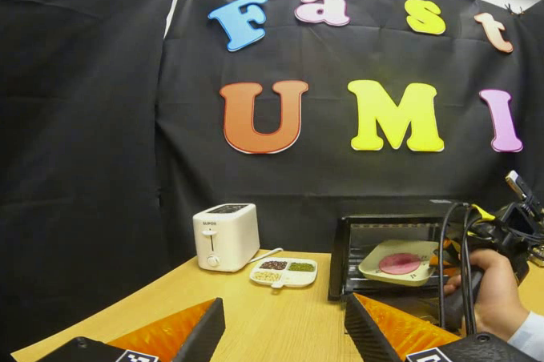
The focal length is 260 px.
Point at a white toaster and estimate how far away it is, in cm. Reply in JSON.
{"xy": [226, 236], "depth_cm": 56.6}
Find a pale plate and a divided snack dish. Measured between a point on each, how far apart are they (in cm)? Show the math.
Pale plate: at (375, 265), depth ≈ 44.2 cm
Divided snack dish: at (284, 271), depth ≈ 55.2 cm
Gap in the image plane ≈ 17.8 cm
Depth gap = 55.2 - 44.2 = 11.0 cm
Straight-line distance = √(gap in the image plane² + depth gap²) = √(17.8² + 11.0²) = 20.9 cm
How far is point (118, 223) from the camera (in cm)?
68.8
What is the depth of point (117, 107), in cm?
64.2
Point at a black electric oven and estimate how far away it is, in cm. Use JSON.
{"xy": [342, 260], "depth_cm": 42.3}
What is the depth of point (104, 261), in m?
0.630
